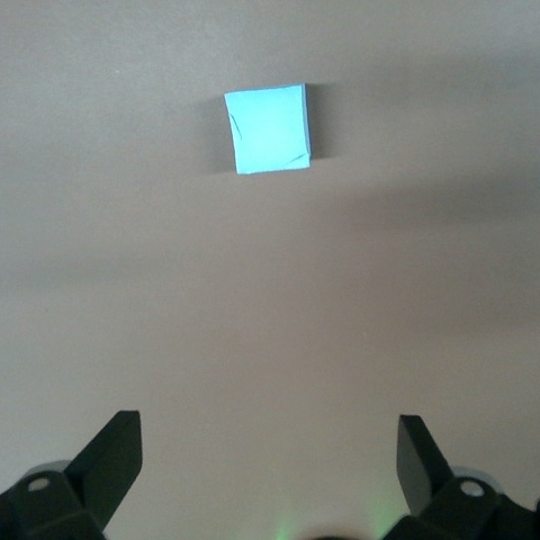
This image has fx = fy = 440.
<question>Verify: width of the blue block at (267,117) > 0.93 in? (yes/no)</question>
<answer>yes</answer>
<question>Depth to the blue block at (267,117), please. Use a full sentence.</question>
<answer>From the lens, the blue block at (267,117) is about 33.1 cm away.</answer>
